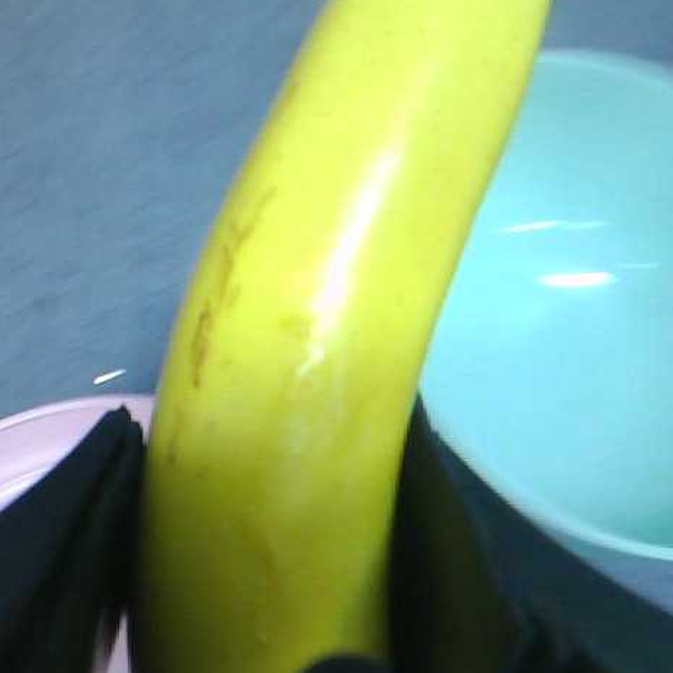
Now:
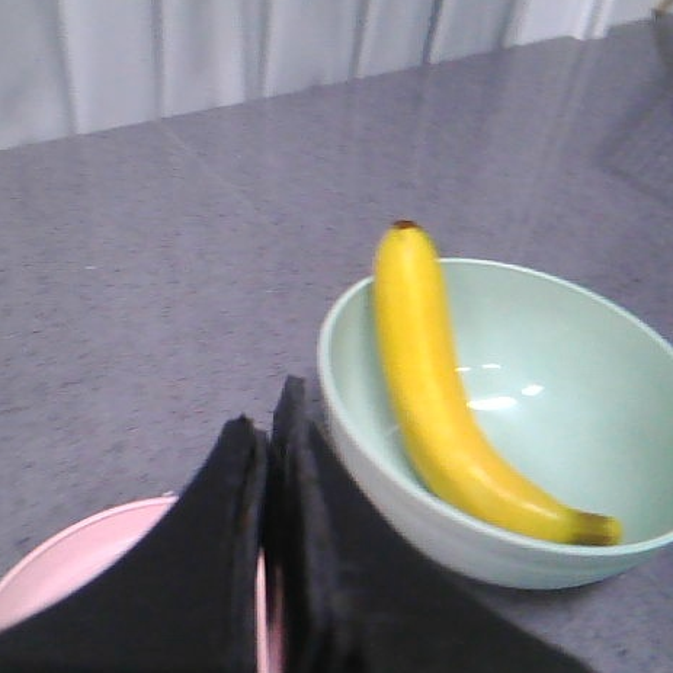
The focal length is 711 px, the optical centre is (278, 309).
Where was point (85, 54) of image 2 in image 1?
out of view
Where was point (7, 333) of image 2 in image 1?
out of view
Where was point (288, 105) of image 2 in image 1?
out of view
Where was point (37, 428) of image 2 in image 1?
out of view
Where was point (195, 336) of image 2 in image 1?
[161, 145]
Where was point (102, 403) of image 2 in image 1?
[25, 236]
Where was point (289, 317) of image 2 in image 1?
hidden
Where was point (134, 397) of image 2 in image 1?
[71, 231]
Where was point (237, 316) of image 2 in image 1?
[221, 118]
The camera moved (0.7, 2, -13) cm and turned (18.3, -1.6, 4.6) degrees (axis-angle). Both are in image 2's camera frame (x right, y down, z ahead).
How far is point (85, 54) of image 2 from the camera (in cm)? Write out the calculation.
In image 1: out of view, so can't triangulate
Depth by eye: about 66.2 cm
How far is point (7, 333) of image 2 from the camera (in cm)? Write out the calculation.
In image 1: out of view, so can't triangulate
Depth by eye: about 48.7 cm
